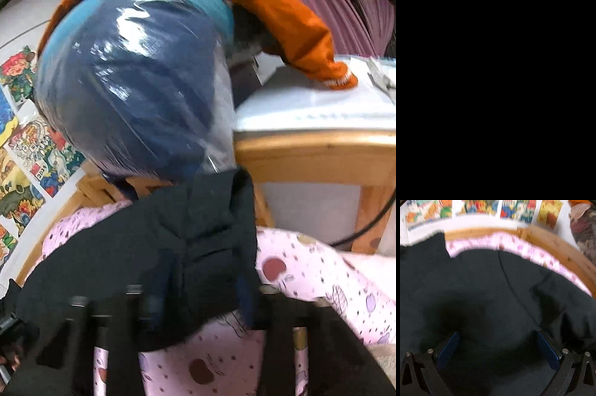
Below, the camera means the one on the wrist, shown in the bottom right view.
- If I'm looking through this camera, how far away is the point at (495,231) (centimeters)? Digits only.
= 40.3
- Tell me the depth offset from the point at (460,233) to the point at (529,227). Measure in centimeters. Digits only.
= 11.4
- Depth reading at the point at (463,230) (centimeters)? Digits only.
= 33.6
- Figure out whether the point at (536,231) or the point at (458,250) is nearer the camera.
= point at (458,250)
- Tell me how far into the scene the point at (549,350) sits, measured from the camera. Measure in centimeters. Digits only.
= 6.7
